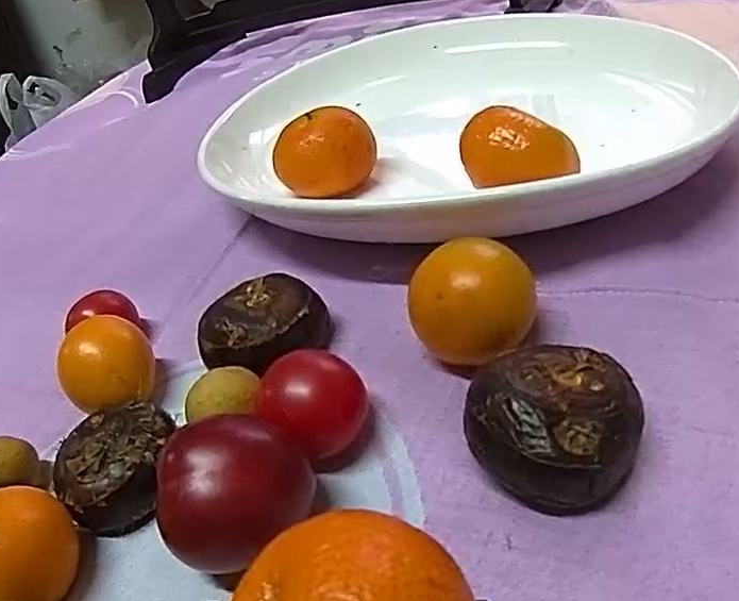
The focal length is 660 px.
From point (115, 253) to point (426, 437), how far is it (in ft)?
0.701

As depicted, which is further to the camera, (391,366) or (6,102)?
(6,102)

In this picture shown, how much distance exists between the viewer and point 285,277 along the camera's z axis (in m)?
0.219

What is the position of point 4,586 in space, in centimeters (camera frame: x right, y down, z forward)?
(-9.7, 7.0, 14.0)

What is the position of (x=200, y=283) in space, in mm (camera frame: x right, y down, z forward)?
(-70, -9, 266)

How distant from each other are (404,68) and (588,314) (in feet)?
0.818

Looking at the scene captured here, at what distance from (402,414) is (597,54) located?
10.47 inches

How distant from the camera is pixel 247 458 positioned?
0.464ft

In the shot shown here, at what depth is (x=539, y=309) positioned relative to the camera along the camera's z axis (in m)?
0.204

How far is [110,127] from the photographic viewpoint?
1.675 ft

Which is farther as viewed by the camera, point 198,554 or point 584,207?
point 584,207

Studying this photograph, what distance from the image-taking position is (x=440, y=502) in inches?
6.08

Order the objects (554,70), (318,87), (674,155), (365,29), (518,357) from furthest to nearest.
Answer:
(365,29) → (318,87) → (554,70) → (674,155) → (518,357)

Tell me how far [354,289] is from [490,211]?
0.060 metres

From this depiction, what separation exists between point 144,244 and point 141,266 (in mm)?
23

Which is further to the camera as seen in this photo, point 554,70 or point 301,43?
point 301,43

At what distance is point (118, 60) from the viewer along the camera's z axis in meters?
1.463

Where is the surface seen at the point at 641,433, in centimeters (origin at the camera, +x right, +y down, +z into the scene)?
(6.5, 2.9, 14.3)

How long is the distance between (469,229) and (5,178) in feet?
1.464

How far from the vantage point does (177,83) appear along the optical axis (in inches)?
23.73

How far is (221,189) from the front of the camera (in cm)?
25.2

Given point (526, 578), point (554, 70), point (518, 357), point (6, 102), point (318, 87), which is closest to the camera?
point (526, 578)

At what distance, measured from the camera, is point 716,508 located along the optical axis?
0.132 meters
